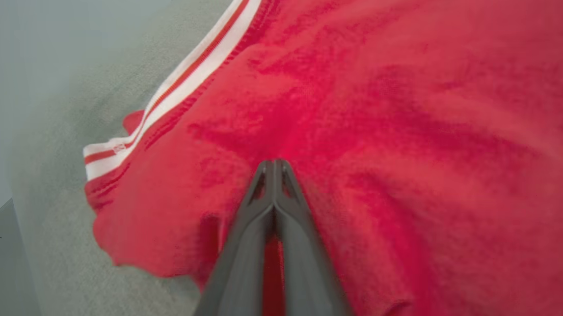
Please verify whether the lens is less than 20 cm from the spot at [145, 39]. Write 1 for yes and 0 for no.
0

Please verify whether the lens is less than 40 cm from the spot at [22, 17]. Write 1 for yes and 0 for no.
0

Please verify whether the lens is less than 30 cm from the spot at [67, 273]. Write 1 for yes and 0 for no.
1

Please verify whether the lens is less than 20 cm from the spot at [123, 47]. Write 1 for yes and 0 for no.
0

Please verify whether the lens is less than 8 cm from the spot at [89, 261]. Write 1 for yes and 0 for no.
0

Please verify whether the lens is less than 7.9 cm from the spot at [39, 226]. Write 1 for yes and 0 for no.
0

